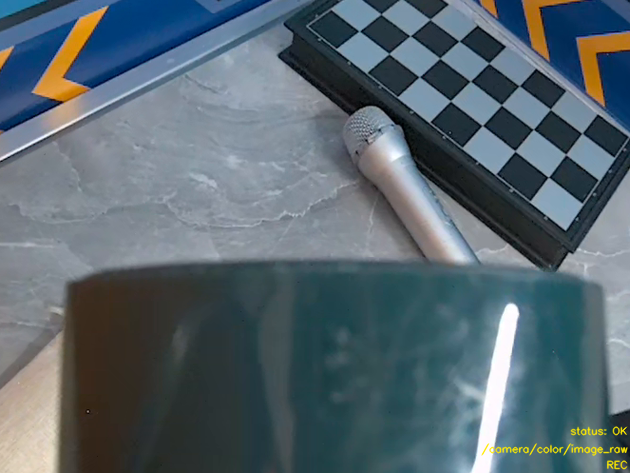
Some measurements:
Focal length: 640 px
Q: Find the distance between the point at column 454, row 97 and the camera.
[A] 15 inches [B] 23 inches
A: [B]
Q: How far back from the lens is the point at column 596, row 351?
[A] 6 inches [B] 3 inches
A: [B]
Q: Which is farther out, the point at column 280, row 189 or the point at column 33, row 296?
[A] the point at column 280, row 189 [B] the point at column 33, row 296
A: [A]
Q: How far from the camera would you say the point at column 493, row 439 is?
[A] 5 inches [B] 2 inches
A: [B]
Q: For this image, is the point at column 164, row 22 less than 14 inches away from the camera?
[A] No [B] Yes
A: [A]
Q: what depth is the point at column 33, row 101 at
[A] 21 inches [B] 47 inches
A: [A]
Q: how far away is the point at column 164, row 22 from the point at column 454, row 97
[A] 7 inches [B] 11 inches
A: [B]
